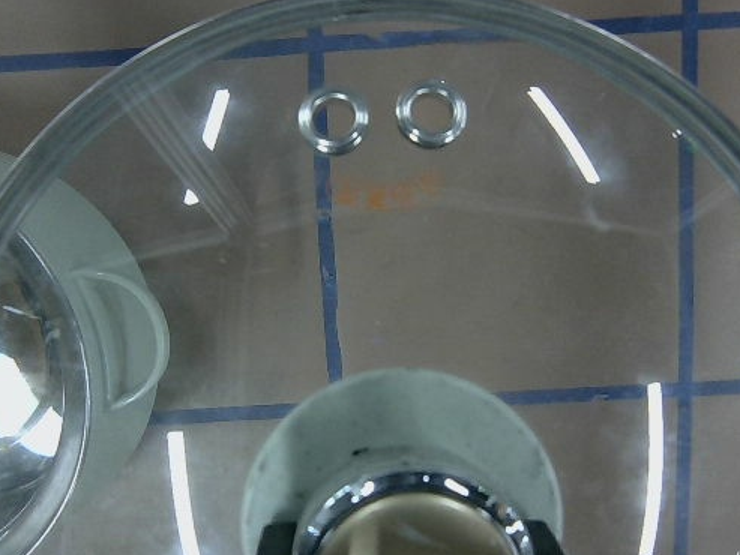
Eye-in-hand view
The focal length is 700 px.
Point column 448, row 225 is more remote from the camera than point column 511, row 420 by 309 mm.
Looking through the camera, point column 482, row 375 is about 471 mm away.
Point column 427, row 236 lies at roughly 460 mm from the camera.
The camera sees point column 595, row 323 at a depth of 468 mm.
